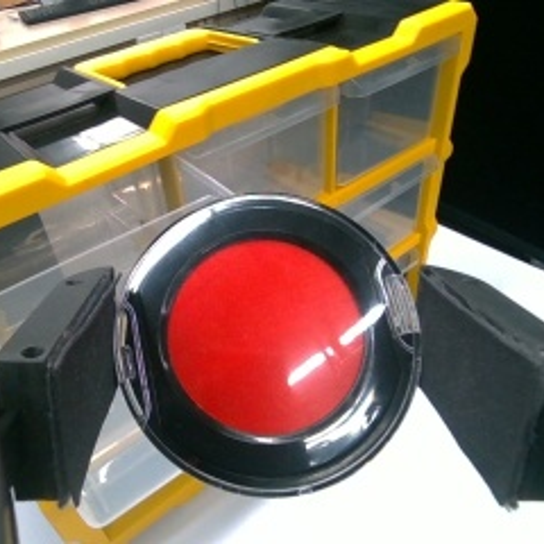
Would you mind estimating how wide the round compact at x=266, y=341 is? (in cm)
Around 5.1 centimeters across.

please estimate depth for the round compact at x=266, y=341
(in cm)
I'd say 8.3 centimeters.

